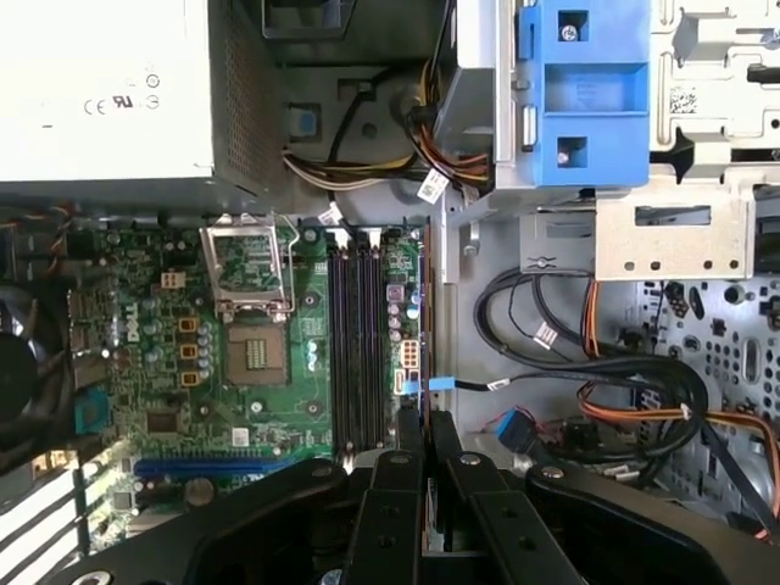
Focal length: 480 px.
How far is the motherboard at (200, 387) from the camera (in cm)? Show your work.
Actual size ≈ 21.2 cm
Edge pixels: (83, 389), (402, 384)
Apparent size = sqrt((402 - 83)^2 + (389 - 384)^2) = 319 px
Depth = focal length * actual size / apparent size = 480 * 21.2 / 319 = 31.9 cm
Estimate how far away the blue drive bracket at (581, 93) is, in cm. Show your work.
Actual size ≈ 4.1 cm
Edge pixels: (529, 93), (648, 93)
Apparent size = 648 - 529 = 119 px
Depth = focal length * actual size / apparent size = 480 * 4.1 / 119 = 16.5 cm
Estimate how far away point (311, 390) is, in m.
0.330
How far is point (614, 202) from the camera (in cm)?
17.8
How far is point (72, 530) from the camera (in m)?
0.328
